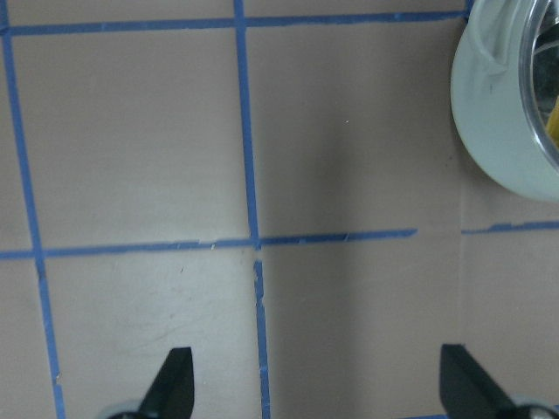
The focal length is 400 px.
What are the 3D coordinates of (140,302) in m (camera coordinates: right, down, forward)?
(-0.160, 0.103, 0.458)

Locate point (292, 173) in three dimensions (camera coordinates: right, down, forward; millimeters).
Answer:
(11, -42, 446)

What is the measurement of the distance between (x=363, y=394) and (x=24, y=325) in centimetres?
40.1

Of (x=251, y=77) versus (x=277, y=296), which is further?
(x=277, y=296)

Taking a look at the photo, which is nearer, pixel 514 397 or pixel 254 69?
pixel 254 69

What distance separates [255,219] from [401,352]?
237 mm

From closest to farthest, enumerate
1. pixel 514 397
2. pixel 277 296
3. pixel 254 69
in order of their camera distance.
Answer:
pixel 254 69
pixel 277 296
pixel 514 397

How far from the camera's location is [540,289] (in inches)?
18.94

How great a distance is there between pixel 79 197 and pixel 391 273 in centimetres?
35.8

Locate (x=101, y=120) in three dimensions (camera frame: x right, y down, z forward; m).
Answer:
(-0.190, -0.096, 0.428)

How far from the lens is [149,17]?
416mm

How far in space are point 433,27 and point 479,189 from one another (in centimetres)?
18.5

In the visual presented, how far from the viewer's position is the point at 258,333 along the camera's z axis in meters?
0.471

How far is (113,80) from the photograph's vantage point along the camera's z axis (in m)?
0.423

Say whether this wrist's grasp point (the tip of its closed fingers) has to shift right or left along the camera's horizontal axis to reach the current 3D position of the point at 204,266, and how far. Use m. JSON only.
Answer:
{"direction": "left", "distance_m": 0.099}

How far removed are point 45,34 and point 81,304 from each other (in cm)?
28.9

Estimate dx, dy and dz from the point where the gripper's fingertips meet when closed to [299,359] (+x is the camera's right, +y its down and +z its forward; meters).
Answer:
(0.008, 0.117, 0.318)

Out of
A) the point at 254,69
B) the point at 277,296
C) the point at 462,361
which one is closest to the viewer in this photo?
the point at 462,361

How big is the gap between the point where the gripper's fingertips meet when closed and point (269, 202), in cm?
29.8

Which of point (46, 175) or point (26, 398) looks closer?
point (46, 175)

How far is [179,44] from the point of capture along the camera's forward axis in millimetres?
421

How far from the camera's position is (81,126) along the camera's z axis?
1.403 feet

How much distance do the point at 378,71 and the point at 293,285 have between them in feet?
0.837

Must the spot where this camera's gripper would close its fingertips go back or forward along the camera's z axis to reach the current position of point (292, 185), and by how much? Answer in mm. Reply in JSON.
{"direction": "forward", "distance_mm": 288}

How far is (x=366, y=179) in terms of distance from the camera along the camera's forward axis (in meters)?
0.451

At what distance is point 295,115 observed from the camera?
0.438 m

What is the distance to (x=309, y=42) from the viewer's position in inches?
16.83
